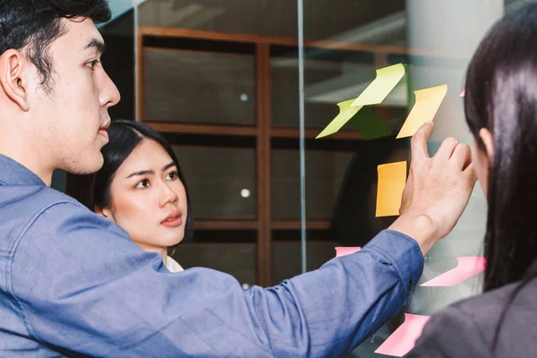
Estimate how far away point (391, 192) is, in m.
0.987
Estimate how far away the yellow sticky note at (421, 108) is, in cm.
94.8
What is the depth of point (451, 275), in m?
0.934
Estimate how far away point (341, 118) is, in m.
1.168
